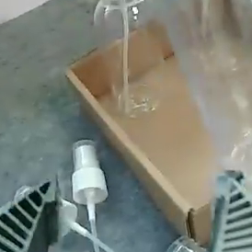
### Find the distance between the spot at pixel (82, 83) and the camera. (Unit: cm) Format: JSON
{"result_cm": 32.5}

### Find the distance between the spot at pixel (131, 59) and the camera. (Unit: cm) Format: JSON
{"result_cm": 33.8}

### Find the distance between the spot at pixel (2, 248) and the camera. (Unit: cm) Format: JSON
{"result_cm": 9.8}

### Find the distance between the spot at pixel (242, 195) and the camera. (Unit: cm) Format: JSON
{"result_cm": 11.7}

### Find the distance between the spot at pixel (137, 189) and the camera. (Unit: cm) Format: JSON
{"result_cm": 28.0}

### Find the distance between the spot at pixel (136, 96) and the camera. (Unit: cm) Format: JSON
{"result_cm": 33.2}

